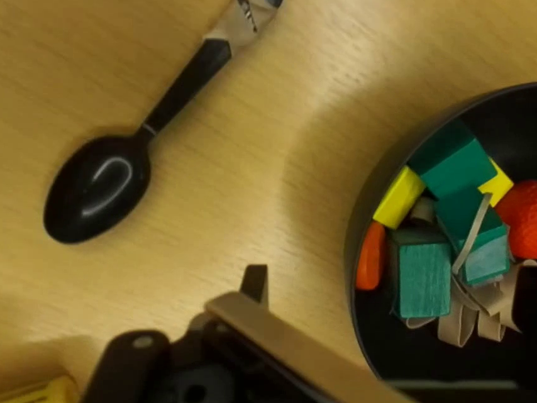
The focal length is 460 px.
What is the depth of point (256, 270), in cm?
14.8
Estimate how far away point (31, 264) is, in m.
0.235
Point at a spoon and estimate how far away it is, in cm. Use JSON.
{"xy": [101, 180], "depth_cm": 21.1}
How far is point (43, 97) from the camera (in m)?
0.213
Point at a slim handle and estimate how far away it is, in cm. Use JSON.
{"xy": [213, 55], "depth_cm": 20.5}
